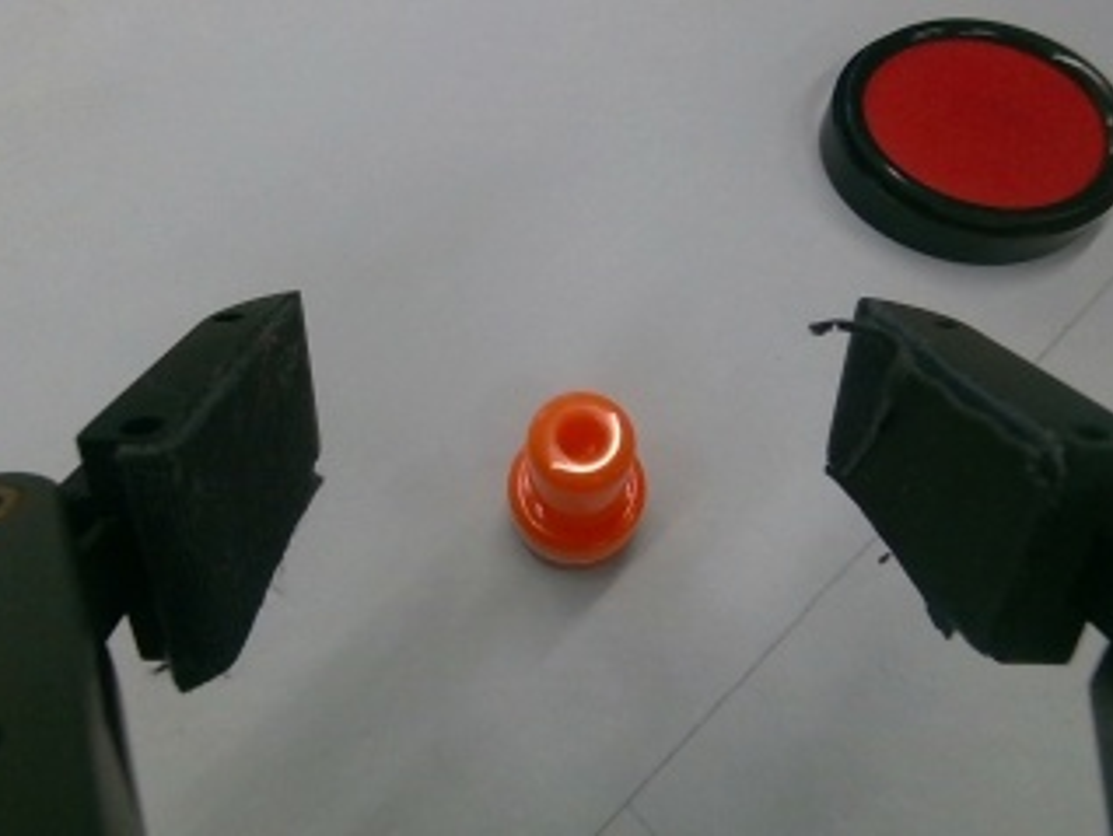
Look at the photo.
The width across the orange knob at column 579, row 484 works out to 25 mm.
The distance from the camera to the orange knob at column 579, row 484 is 122 mm.
